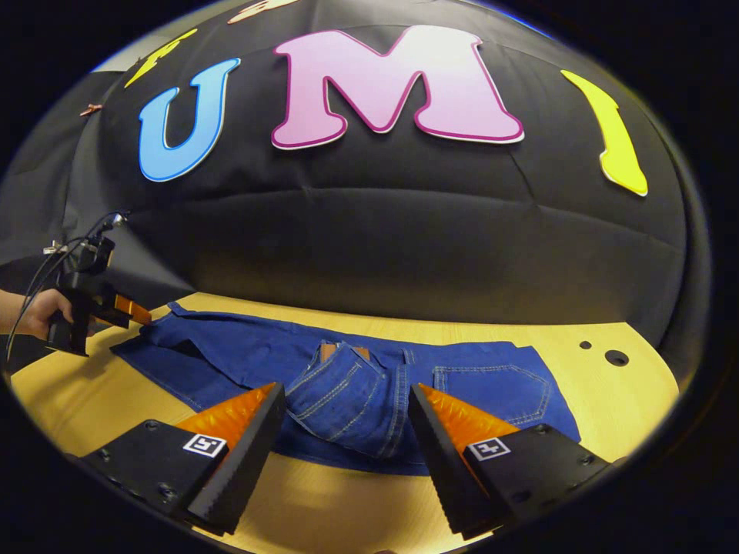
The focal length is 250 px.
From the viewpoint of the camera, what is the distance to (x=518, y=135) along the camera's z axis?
9.45 inches

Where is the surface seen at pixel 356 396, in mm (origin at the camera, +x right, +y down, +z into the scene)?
(-9, 116, 188)

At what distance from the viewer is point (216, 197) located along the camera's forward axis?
1.260 ft

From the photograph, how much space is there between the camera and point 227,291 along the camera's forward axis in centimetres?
51.9

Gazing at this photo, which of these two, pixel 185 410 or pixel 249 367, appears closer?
pixel 185 410

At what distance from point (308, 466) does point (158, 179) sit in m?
0.654

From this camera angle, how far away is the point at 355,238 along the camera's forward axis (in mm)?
378

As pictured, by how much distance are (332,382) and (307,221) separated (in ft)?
0.947

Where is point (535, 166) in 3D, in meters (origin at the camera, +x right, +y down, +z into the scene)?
(0.239, -0.176, 0.255)

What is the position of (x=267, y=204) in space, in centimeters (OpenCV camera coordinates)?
(-17.0, -14.2, 37.5)

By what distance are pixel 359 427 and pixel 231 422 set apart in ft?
0.380

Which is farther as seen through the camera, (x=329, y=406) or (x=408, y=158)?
(x=408, y=158)

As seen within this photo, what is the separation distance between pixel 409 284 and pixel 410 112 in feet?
0.985

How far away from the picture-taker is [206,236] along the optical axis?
44.0 cm

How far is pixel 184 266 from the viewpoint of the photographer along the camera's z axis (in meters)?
0.512

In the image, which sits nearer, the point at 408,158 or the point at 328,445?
the point at 328,445

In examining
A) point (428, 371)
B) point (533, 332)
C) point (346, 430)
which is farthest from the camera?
point (533, 332)

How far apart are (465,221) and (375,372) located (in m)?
0.254

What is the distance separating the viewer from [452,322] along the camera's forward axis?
0.418 metres

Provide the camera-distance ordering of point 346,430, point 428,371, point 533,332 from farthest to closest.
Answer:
point 533,332 > point 428,371 > point 346,430

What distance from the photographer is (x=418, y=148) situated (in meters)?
0.288

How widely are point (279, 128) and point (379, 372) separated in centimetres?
41.4

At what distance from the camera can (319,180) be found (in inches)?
13.34
